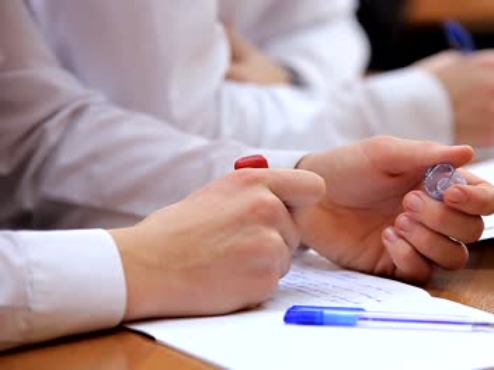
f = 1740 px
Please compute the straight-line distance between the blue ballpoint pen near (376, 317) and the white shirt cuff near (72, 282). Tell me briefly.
Looks like 20.3 cm.
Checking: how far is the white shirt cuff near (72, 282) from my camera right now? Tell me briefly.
Estimated at 115.3 cm.
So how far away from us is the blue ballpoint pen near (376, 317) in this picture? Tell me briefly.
114.2 cm from the camera.
